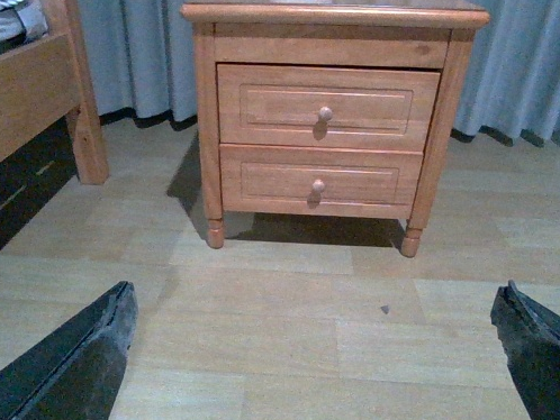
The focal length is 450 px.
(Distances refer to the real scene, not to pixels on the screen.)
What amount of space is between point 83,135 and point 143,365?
599 mm

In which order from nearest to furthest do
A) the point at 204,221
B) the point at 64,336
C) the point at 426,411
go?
the point at 64,336 → the point at 426,411 → the point at 204,221

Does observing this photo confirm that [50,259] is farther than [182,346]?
Yes

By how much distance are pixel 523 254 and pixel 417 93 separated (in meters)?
0.46

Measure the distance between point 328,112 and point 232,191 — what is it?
22.3cm

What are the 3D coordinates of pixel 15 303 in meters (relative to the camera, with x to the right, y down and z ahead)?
(-0.466, 0.165, 0.778)

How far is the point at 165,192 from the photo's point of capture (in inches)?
45.07

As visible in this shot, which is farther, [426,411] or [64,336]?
[426,411]

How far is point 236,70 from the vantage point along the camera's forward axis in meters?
0.72

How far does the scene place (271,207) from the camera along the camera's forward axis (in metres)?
0.84

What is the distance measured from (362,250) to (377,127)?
297 millimetres

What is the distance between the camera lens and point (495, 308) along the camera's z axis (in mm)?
103

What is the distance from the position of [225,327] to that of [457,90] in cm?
54.9

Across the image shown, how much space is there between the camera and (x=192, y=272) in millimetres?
882

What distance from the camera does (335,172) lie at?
2.620 feet

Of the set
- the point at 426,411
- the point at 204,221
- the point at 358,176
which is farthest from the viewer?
the point at 204,221

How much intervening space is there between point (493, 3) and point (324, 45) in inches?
28.69

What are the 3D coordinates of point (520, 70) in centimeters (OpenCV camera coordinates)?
(68.2, -39.8, 127.4)

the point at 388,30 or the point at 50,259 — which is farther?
the point at 50,259

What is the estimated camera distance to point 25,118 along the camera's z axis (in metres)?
0.79

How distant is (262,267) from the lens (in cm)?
90.1

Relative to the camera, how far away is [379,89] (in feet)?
2.41

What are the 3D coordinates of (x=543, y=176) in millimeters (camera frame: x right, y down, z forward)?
(732, -92, 1249)
